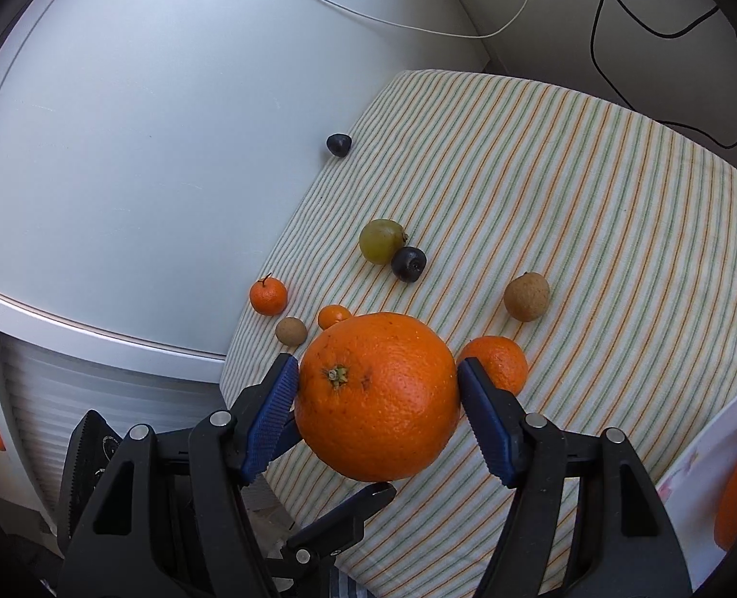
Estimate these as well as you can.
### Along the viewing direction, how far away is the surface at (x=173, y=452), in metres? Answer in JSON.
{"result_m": 0.064}

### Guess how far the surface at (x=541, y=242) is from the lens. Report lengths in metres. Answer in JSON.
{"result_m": 0.152}

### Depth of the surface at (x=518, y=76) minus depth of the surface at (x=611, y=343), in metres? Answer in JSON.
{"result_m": 0.214}

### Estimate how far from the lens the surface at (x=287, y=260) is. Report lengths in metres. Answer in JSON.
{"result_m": 0.296}

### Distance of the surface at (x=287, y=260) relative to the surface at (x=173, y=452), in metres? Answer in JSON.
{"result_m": 0.249}

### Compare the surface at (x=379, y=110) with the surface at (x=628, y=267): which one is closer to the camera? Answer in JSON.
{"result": "surface at (x=628, y=267)"}

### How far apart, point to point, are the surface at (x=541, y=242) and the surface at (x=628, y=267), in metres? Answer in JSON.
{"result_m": 0.057}

